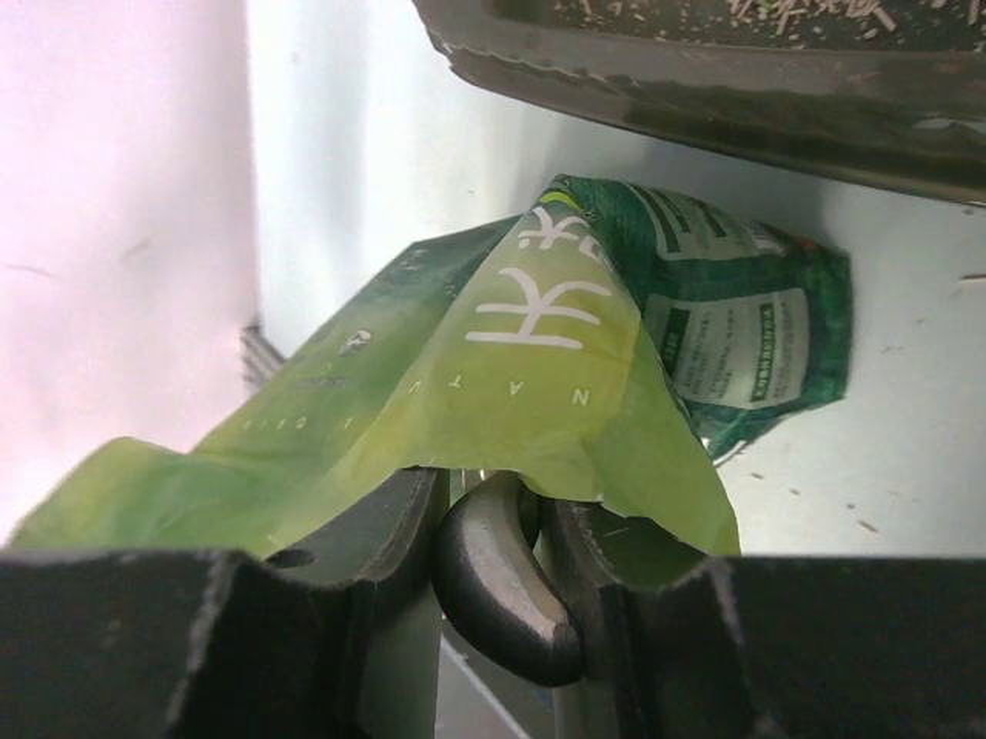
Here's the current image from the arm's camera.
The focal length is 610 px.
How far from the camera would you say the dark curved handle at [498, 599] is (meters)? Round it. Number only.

0.09

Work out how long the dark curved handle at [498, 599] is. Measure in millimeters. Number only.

32

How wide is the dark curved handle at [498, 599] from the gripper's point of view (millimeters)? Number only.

16

